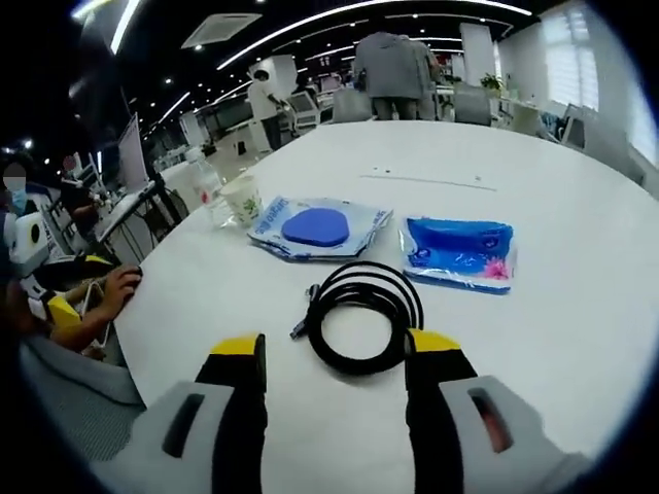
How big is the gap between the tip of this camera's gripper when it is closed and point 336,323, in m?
0.088

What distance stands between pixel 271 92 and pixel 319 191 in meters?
3.445

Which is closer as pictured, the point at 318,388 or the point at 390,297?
the point at 318,388

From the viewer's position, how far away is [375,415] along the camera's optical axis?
0.133m

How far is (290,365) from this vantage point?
183mm

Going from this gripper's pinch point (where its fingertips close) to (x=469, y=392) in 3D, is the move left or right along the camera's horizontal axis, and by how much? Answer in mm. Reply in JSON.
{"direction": "right", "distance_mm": 34}

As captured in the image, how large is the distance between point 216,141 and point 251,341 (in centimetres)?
606.0

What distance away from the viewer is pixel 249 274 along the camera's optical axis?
0.295 meters

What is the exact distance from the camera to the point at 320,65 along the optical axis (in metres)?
2.592

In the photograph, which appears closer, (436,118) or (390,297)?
(390,297)

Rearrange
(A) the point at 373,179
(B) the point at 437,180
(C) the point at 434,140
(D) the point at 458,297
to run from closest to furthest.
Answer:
(D) the point at 458,297, (B) the point at 437,180, (A) the point at 373,179, (C) the point at 434,140

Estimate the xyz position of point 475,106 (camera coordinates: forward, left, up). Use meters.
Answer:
(1.704, -1.604, 1.543)

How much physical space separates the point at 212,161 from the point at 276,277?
5454 mm

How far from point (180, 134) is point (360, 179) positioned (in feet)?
19.967

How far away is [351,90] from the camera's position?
6.341 feet

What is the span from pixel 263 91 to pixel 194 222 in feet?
11.137

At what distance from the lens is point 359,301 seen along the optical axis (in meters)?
0.222

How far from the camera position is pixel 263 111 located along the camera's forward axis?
3010 millimetres

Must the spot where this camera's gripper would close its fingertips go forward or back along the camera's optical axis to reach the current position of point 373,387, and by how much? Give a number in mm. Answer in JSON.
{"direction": "forward", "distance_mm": 25}

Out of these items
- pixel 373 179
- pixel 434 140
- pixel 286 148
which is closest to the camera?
pixel 373 179

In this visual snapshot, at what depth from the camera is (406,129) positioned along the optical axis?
71.0cm

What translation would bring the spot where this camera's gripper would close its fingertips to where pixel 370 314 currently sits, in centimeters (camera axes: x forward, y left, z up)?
(8.3, -2.6, -1.8)

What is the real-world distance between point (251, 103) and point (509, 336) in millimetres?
4001

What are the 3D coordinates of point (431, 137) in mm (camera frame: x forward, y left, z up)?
(594, -319, 341)

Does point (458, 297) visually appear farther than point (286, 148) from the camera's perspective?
No

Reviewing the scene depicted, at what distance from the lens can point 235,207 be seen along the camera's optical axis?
0.363 m

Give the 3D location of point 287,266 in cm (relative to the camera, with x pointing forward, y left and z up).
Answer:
(29.2, 6.2, -3.2)
